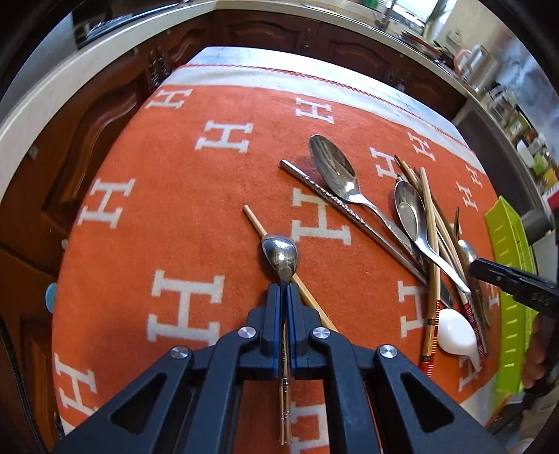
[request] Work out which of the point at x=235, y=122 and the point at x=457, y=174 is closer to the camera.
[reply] The point at x=235, y=122.
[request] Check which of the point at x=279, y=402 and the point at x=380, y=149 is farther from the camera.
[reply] That's the point at x=380, y=149.
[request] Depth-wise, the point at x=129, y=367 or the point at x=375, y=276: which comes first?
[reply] the point at x=129, y=367
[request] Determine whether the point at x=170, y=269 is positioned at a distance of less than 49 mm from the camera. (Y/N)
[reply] N.
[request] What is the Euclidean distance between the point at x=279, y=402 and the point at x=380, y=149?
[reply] It's about 258 mm.
